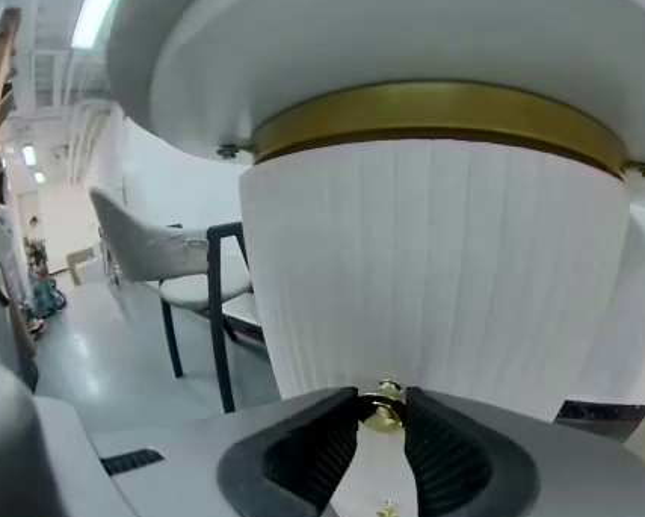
Where in the image can you see a small brass knob?
column 378, row 405
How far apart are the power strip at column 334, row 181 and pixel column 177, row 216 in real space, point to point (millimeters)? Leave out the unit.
Not in the image.
Does pixel column 198, row 410 fall at a range of less than 2000 mm from the camera?
Yes.
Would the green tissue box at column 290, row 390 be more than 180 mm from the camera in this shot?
No green tissue box visible.
